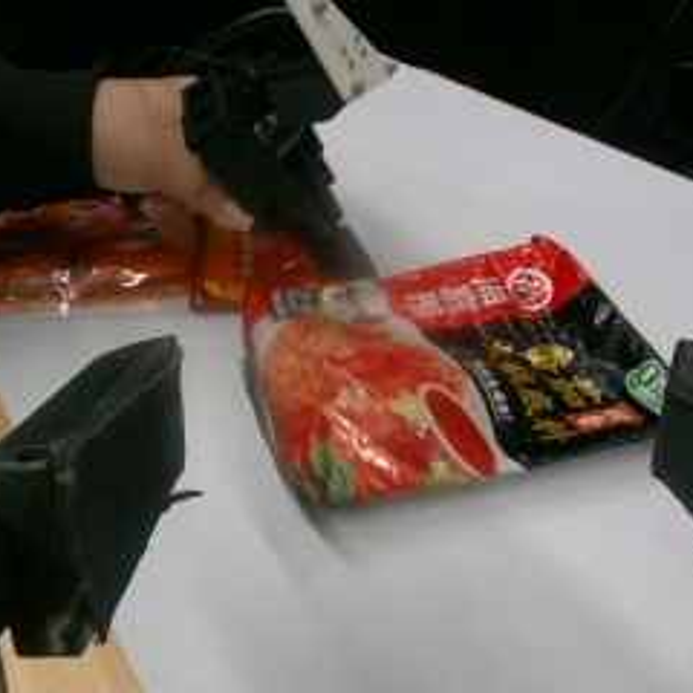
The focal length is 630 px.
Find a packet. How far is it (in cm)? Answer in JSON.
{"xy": [449, 373], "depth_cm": 29.6}
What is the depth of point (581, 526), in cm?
27.1
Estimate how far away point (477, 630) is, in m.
0.239
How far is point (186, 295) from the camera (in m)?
0.385
